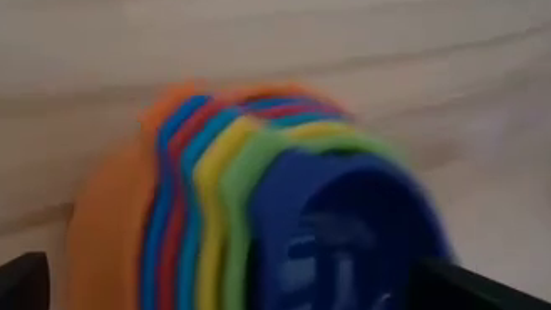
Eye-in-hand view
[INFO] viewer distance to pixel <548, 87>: 33.2 centimeters
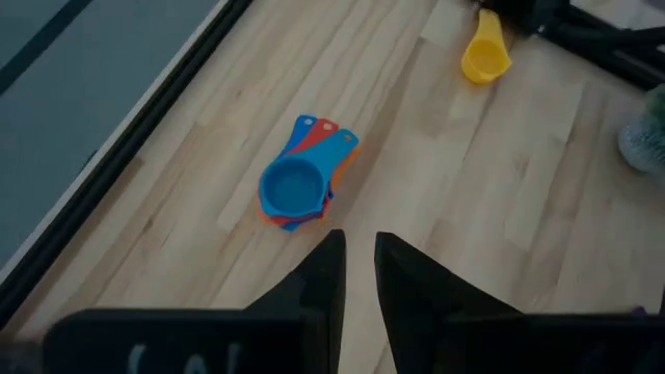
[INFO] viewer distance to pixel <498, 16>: 55.1 centimeters
